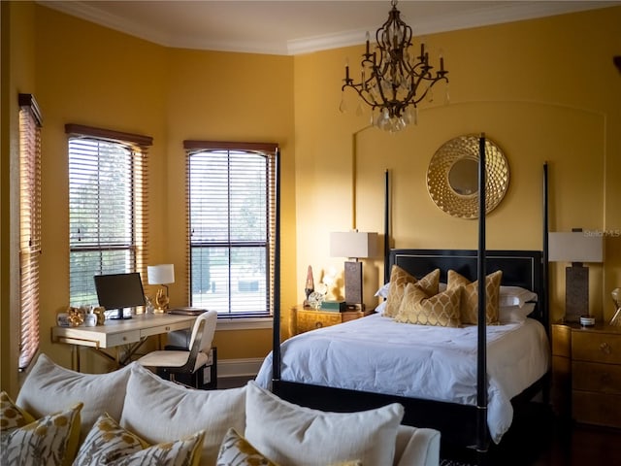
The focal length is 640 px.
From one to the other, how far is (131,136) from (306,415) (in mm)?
4216

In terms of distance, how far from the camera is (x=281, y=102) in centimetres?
639

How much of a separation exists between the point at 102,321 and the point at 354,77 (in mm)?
3172

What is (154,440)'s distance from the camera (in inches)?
89.9

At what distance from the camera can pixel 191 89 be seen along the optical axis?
6.22m

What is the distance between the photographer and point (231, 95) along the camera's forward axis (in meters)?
6.30

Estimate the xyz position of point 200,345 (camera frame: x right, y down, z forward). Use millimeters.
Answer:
(-862, 877, 5043)

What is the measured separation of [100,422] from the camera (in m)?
2.30

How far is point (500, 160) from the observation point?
5508 millimetres

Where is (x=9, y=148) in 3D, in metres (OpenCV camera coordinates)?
(-1.73, -0.49, 3.69)

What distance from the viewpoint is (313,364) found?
425 centimetres

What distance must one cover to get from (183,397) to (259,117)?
434 centimetres

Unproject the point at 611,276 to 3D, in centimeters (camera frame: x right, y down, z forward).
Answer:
(236, 34, 505)

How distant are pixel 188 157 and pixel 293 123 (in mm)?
1087

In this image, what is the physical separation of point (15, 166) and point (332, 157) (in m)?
3.14

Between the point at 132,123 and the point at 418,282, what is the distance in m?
2.91

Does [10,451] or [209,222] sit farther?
[209,222]

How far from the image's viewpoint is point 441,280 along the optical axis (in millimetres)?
5656

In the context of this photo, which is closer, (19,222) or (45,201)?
(19,222)

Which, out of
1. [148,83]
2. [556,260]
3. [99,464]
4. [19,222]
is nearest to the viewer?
[99,464]

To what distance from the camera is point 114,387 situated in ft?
8.33

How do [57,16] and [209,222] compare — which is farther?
[209,222]

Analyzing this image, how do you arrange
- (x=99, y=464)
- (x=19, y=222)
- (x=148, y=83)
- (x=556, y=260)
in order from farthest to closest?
(x=148, y=83) > (x=556, y=260) > (x=19, y=222) > (x=99, y=464)
